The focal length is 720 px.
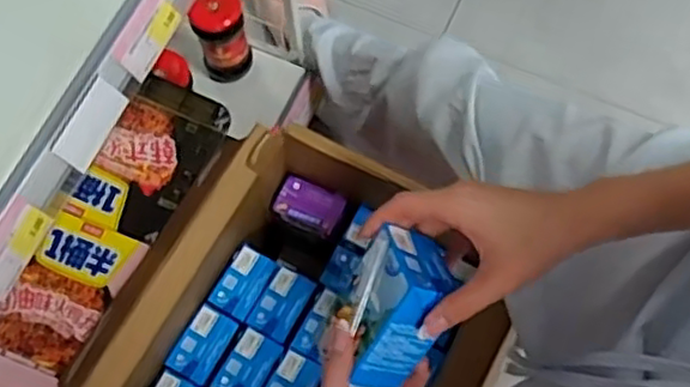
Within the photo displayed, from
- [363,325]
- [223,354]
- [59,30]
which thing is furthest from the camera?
[59,30]

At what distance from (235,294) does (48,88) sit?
0.282 meters

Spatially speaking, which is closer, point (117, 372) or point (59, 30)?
point (117, 372)

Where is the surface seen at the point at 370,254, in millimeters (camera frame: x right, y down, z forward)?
(17, 41, 481)

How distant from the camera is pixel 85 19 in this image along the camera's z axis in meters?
0.718

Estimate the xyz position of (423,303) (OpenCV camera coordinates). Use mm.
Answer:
(47, 66, 437)

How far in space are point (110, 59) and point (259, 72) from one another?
43.4cm

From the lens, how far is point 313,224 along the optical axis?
694 millimetres

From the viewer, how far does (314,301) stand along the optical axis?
0.667 meters

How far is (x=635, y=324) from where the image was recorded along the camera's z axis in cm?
41.8

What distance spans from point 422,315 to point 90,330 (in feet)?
1.246

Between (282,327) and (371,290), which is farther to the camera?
(282,327)

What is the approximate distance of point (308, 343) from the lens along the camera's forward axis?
65.3cm

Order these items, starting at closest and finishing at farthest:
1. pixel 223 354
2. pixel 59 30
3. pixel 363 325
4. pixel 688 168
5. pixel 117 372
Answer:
1. pixel 688 168
2. pixel 363 325
3. pixel 117 372
4. pixel 223 354
5. pixel 59 30

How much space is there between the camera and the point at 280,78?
99.5cm

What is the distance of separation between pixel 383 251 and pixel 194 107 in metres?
0.384

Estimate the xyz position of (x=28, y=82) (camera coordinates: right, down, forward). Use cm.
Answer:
(-32.2, -11.3, 73.7)

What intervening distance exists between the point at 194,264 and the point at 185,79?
11.19 inches

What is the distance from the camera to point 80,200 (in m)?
0.735

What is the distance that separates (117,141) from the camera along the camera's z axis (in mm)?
761

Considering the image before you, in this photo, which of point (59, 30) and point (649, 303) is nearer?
point (649, 303)

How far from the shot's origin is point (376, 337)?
1.477ft

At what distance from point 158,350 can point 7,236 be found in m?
0.187
